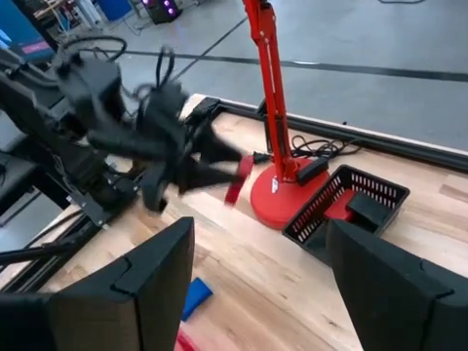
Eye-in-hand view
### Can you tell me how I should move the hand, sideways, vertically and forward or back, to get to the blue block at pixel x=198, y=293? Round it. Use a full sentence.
The hand-frame displacement from the fingertips to the blue block at pixel x=198, y=293 is 7 cm to the left, 29 cm down and 31 cm forward.

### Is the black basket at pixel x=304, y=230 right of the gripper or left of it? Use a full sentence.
The lateral correction needed for the black basket at pixel x=304, y=230 is to the right.

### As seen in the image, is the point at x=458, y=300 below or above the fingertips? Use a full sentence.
The point at x=458, y=300 appears below the fingertips in the image.

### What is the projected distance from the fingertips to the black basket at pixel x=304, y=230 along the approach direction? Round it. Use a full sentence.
Projected onto the approach axis, the distance from the fingertips to the black basket at pixel x=304, y=230 comes to 33 cm.

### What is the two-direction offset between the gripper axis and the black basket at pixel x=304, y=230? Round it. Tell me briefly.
Shift 10 cm to the right and 19 cm down.

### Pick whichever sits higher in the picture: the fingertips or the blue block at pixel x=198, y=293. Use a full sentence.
The fingertips are higher in the picture.

